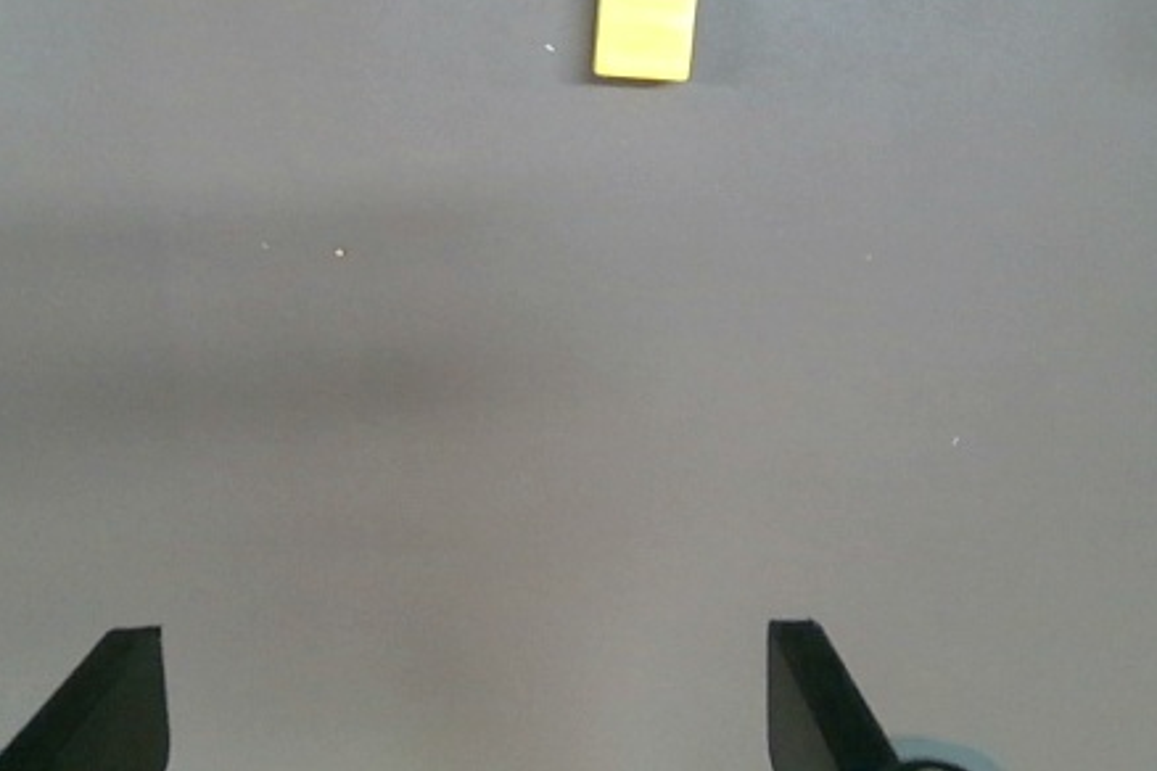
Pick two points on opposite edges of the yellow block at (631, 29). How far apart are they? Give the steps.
Actual size ≈ 4.9 cm
Edges: (598, 27), (691, 34)
Size in pixels = √((691 − 598)² + (34 − 27)²) = 93 px
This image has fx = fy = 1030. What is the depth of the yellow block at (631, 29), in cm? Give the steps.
Distance = focal length × actual size ÷ size in pixels = 1030 × 4.9 ÷ 93 = 54.3 cm
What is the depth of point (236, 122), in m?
0.597
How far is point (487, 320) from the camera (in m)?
0.618
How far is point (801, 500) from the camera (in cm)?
63.7
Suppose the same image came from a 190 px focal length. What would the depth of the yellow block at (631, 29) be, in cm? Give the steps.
Distance = focal length × actual size ÷ size in pixels = 190 × 4.9 ÷ 93 = 10.0 cm
